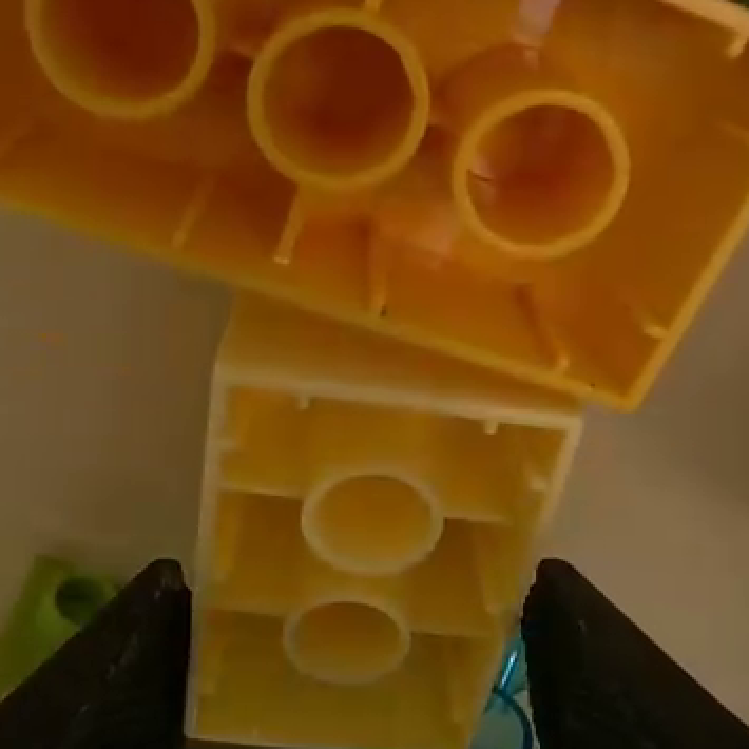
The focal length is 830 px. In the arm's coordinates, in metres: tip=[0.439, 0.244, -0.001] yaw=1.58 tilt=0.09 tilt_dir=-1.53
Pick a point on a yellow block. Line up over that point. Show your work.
Yellow block: pixel (368, 577)
Going straight down, the gripper lands at: (355, 606)
Gap right in the image ≈ 0.002 m
Gap up in the image ≈ 0.012 m
Image right, in the arm's axes = (cos(yaw), sin(yaw)) = (cos(1.58), sin(1.58)) = (-0.009, 1.000)
Image up, in the arm's axes = (-sin(yaw), cos(yaw)) = (-1.000, -0.009)
Move = gap right × image right + gap up × image up = 0.002 × (-0.009, 1.000) + 0.012 × (-1.000, -0.009) = (-0.012, 0.002) m
New position = tip + move = (0.439, 0.244) + (-0.012, 0.002) = (0.427, 0.246) m
Length of the move = √((-0.012)² + 0.002²) = 0.012 m
Lined up already (within 0.02 m)? 0.012 < 0.02, so yes
